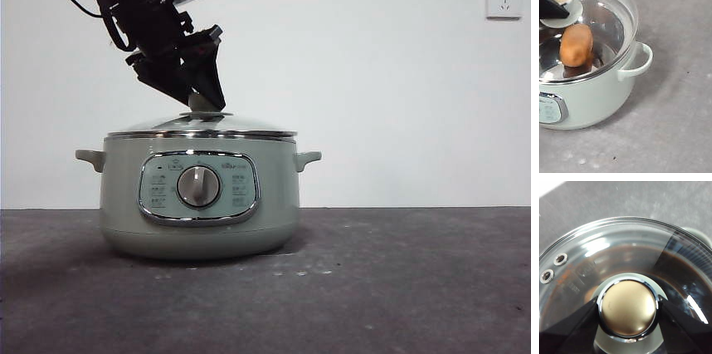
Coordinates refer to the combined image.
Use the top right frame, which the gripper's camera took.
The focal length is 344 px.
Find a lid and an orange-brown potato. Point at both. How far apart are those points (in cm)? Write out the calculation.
Lid: pixel (607, 12), depth ≈ 59.3 cm
Orange-brown potato: pixel (576, 45), depth ≈ 58.9 cm
Difference across the image ≈ 7.8 cm
Depth difference = 59.3 - 58.9 = 0.4 cm
Straight-line distance = √(difference across the image² + depth difference²) = √(7.8² + 0.4²) = 7.8 cm
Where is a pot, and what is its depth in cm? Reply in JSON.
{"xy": [584, 104], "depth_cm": 53.7}
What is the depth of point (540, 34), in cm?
64.6
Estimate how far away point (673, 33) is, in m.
0.725
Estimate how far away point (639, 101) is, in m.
0.632
